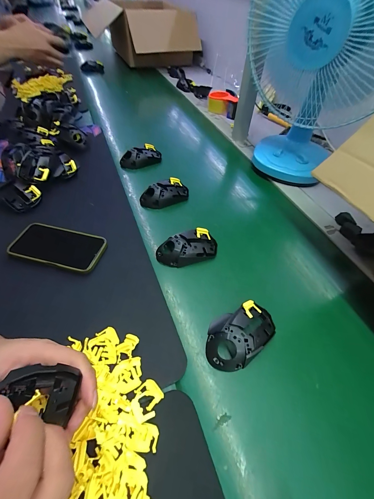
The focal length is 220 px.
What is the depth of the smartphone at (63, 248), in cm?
40.4
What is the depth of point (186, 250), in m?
0.403
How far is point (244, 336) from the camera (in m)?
0.308
